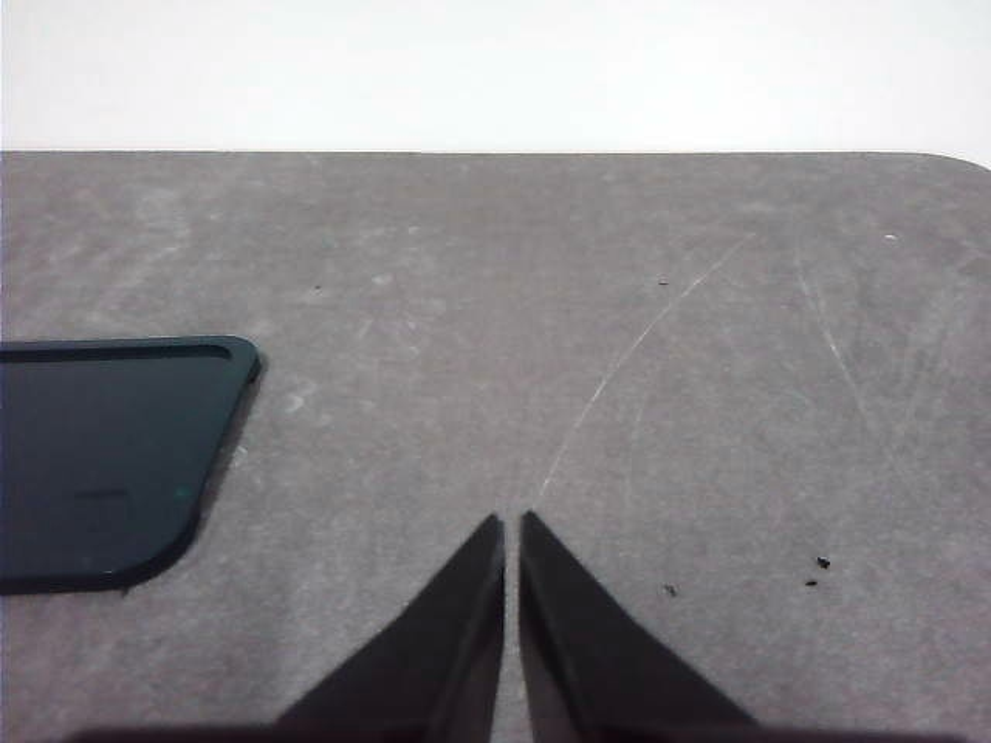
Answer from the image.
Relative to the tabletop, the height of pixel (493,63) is 8 centimeters.
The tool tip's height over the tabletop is 12 centimeters.
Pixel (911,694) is 0 centimeters above the tabletop.
